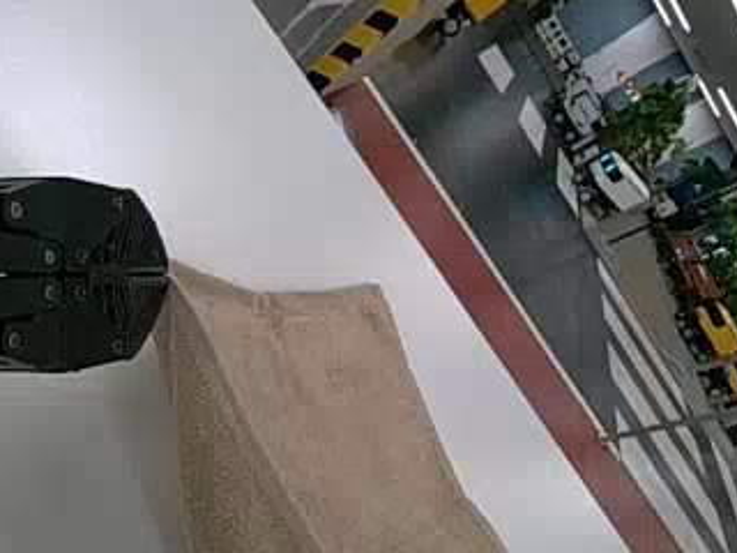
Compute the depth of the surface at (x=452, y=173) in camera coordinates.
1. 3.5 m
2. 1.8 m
1
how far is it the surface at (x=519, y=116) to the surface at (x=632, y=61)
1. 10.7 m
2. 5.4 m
2
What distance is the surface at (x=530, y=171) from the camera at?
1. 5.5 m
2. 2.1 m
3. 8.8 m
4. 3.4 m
1
